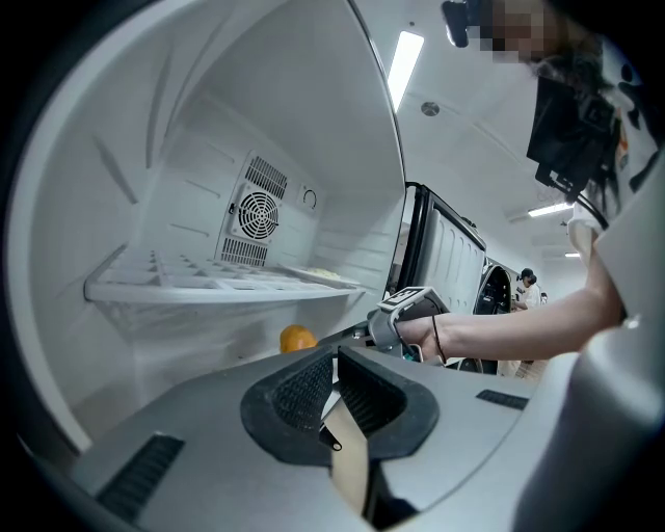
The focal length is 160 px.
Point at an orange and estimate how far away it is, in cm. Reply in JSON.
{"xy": [294, 339], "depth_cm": 22.1}
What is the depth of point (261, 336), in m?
0.29
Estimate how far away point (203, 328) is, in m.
0.19
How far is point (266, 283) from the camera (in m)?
0.13
